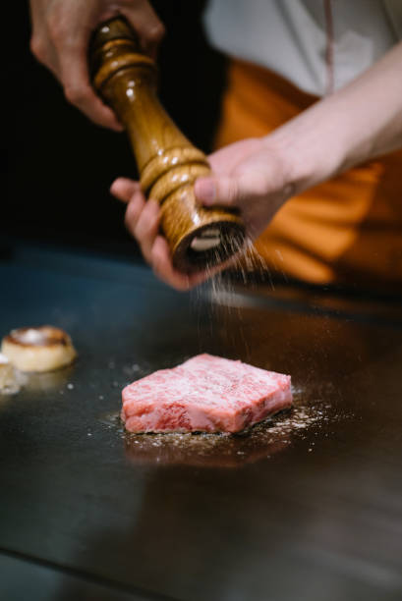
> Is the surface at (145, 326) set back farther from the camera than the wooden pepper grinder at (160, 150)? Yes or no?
Yes
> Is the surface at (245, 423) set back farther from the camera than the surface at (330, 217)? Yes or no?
No
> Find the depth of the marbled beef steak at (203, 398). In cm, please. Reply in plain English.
The camera sees the marbled beef steak at (203, 398) at a depth of 74.9 cm.
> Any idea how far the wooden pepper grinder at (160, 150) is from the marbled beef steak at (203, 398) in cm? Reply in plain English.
The 3D distance between the wooden pepper grinder at (160, 150) and the marbled beef steak at (203, 398) comes to 17.6 cm.
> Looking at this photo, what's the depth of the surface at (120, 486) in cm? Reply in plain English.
The distance from the camera to the surface at (120, 486) is 68.0 cm.
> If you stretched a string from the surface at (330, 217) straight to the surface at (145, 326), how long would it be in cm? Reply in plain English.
From the surface at (330, 217) to the surface at (145, 326) it is 21.2 cm.
